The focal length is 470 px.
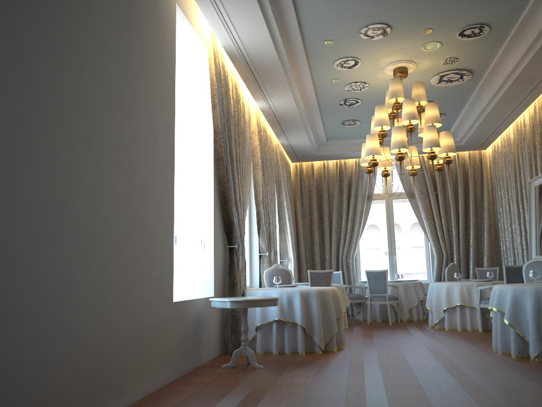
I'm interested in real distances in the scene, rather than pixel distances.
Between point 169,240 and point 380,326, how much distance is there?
19.4ft

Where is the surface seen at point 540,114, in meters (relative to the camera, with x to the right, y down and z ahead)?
(5.00, -1.65, 8.71)

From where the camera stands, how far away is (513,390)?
397 centimetres

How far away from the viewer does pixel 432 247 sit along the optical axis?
12.0m

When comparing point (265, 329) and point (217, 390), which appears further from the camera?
point (265, 329)

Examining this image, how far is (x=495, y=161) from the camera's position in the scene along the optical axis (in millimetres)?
11323

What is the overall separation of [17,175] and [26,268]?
1.75 feet

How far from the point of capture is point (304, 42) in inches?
266

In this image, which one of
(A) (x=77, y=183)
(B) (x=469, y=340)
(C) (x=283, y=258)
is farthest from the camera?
(C) (x=283, y=258)

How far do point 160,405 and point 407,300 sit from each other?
24.8 feet

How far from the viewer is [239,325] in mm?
6256

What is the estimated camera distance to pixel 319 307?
6260mm

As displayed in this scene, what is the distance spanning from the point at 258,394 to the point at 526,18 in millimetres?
5751

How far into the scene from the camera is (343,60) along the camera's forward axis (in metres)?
7.32

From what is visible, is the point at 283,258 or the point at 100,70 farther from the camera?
the point at 283,258

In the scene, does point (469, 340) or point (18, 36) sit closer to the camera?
point (18, 36)

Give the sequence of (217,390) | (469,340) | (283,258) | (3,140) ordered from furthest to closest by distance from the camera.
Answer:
(283,258)
(469,340)
(217,390)
(3,140)

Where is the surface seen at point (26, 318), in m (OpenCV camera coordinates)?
(-1.39, 0.65, 2.67)

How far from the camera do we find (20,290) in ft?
8.62

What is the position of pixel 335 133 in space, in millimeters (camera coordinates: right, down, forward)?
(1521, -1647, 11104)

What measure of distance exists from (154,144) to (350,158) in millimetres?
8575

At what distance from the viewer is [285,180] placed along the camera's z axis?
1099 centimetres

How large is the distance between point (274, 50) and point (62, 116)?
393 centimetres
